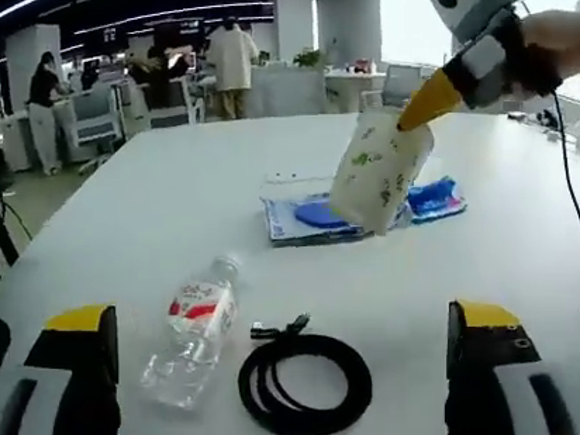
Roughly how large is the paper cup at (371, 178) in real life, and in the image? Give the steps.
Real size ≈ 7.2 cm
Endpoints: (350, 222), (396, 130)
Apparent size = √((396 - 350)² + (222 - 130)²) = 103 px
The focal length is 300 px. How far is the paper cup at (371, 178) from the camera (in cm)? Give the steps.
Distance = focal length × real size / apparent size = 300 × 7.2 / 103 = 21.0 cm
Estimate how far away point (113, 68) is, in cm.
298.2
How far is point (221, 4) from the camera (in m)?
5.475
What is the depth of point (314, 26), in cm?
559.3
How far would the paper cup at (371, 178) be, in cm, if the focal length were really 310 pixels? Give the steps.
Distance = focal length × real size / apparent size = 310 × 7.2 / 103 = 21.7 cm
